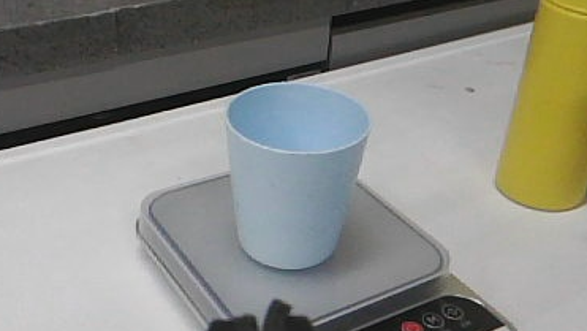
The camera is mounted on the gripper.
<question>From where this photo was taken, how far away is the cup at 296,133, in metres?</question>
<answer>Somewhere near 0.444 m.</answer>
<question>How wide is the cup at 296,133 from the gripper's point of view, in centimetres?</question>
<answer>6.4 cm or so.</answer>
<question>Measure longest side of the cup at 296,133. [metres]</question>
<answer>I'd put the cup at 296,133 at 0.103 m.</answer>
